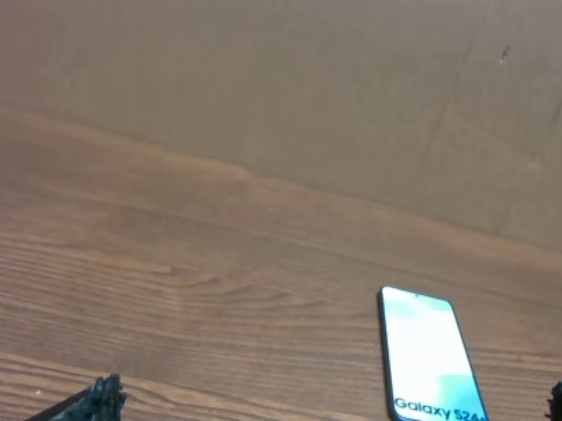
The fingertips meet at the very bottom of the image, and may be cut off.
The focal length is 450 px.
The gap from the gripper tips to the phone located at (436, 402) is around 10.2 inches.
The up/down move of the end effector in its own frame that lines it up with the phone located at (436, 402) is 6.9 inches down.
